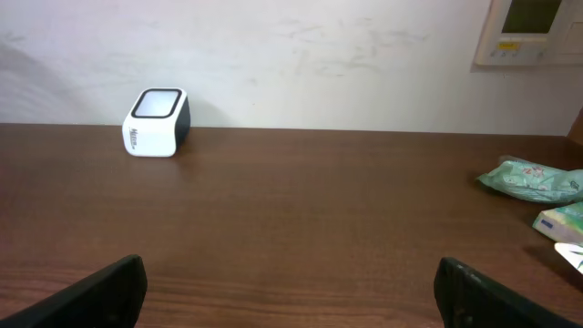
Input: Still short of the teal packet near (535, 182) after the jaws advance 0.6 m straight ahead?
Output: No
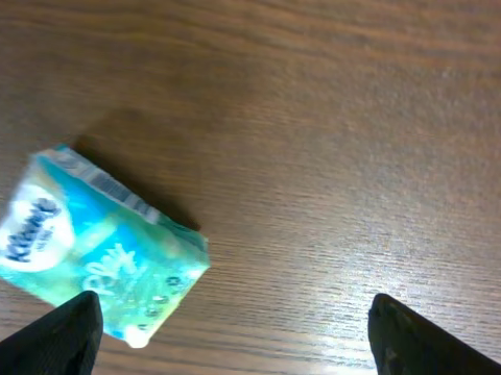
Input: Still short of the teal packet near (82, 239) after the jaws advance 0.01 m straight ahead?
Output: Yes
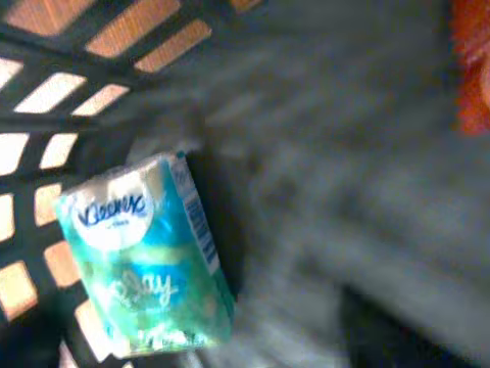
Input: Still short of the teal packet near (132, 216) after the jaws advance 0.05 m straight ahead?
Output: No
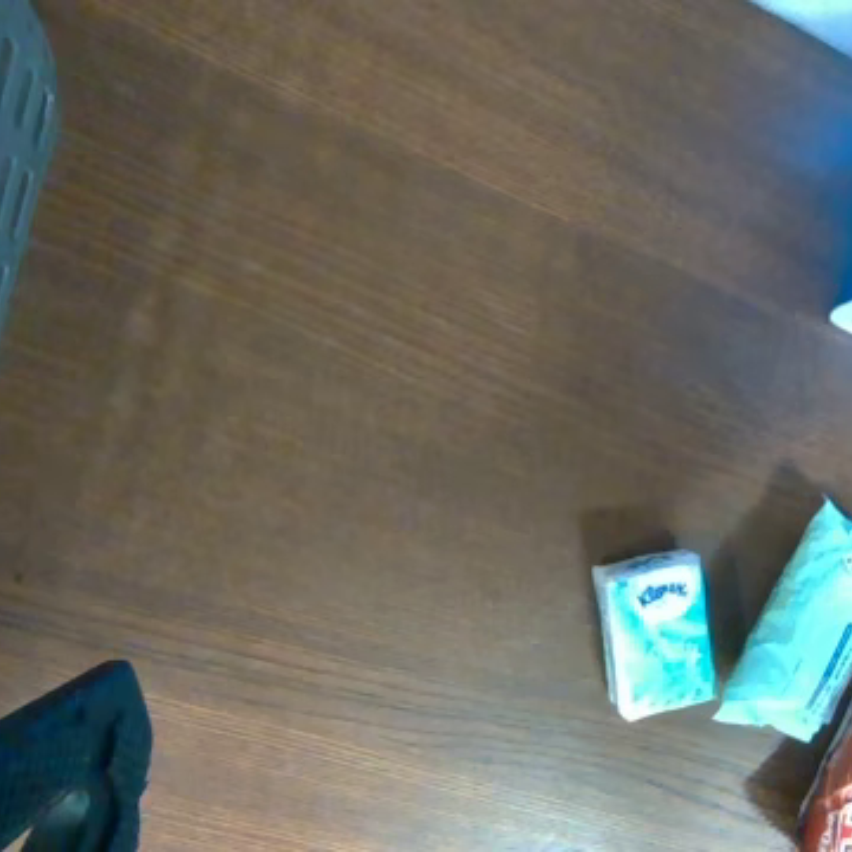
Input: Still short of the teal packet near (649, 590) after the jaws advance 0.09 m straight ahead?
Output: Yes
